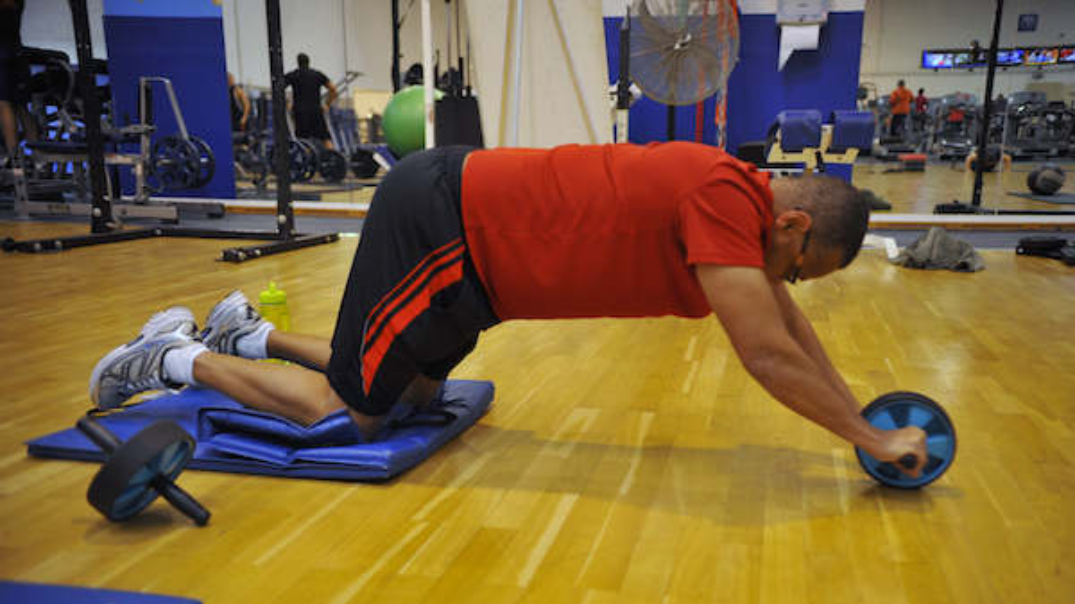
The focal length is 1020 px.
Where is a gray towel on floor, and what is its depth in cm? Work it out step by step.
Pixel: (939, 253)
Opposite edges: (889, 260), (980, 257)
Size in pixels = sqrt((980 - 889)^2 + (260 - 257)^2) = 91 px
Real size ≈ 44.3 cm
Depth = focal length * real size / size in pixels = 1020 * 44.3 / 91 = 496.5 cm
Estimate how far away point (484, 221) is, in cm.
199.8
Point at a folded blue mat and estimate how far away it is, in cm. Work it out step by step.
Pixel: (289, 438)
Opposite edges: (27, 445), (486, 409)
Size in pixels = sqrt((486 - 27)^2 + (445 - 409)^2) = 460 px
Real size ≈ 99.3 cm
Depth = focal length * real size / size in pixels = 1020 * 99.3 / 460 = 220.2 cm
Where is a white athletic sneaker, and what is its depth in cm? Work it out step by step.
Pixel: (142, 359)
Opposite edges: (94, 404), (192, 314)
Size in pixels = sqrt((192 - 94)^2 + (404 - 314)^2) = 133 px
Real size ≈ 29.9 cm
Depth = focal length * real size / size in pixels = 1020 * 29.9 / 133 = 229.3 cm
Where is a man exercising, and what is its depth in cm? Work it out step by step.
Pixel: (541, 271)
Opposite edges: (97, 364), (857, 242)
Size in pixels = sqrt((857 - 97)^2 + (364 - 242)^2) = 770 px
Real size ≈ 151.5 cm
Depth = focal length * real size / size in pixels = 1020 * 151.5 / 770 = 200.7 cm
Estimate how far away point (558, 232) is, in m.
1.969
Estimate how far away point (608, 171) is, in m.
1.959
